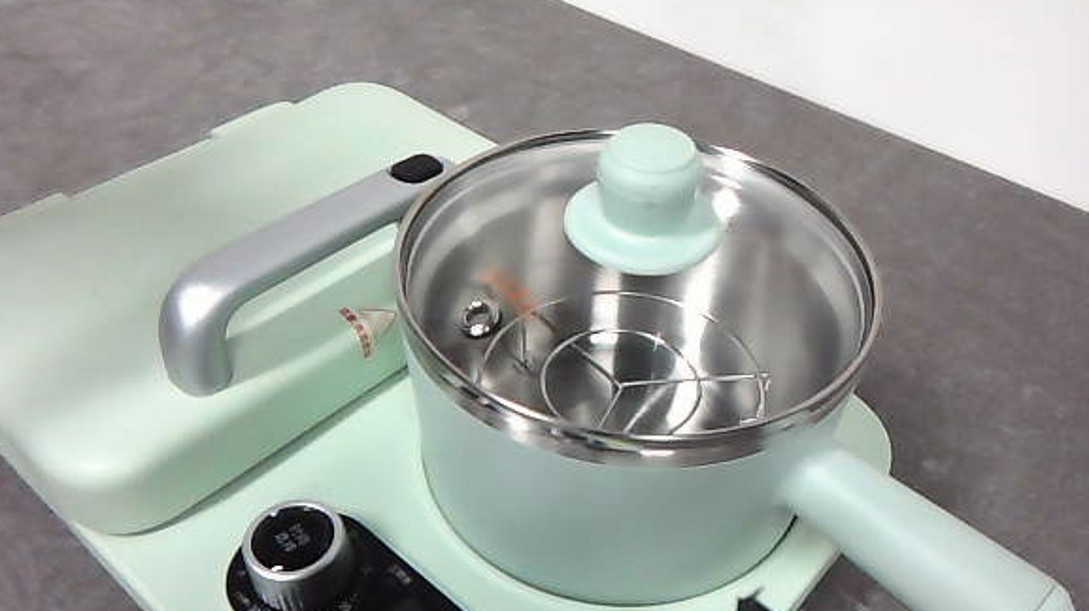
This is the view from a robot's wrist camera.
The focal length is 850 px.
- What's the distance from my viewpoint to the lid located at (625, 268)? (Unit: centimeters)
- 25.3 centimeters
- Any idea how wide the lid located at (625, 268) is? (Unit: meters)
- 0.101 meters
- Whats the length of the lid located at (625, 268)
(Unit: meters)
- 0.154 meters
